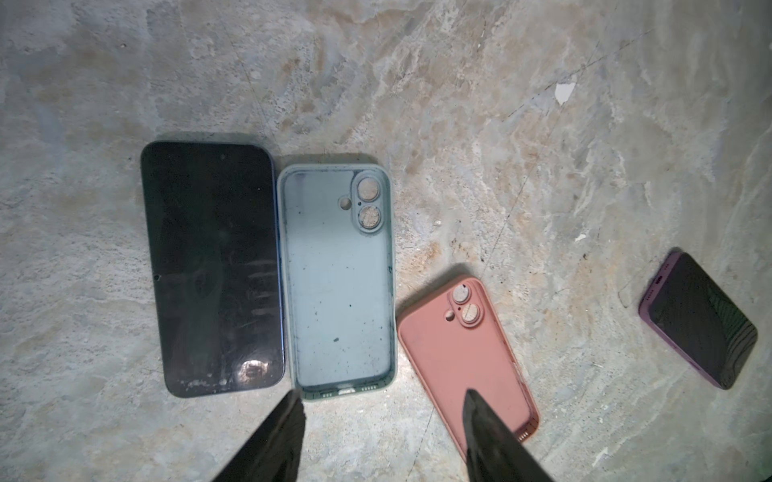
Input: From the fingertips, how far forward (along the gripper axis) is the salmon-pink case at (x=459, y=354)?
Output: 9.4 cm.
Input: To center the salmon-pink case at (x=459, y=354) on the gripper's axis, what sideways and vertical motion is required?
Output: Right 6.5 cm and down 7.8 cm.
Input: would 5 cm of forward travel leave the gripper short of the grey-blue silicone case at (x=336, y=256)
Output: Yes.
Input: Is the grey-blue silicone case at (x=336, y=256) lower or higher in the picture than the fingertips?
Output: Higher.
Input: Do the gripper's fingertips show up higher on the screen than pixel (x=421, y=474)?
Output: Yes.
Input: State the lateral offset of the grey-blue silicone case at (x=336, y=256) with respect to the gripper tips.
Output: Left 2.8 cm.
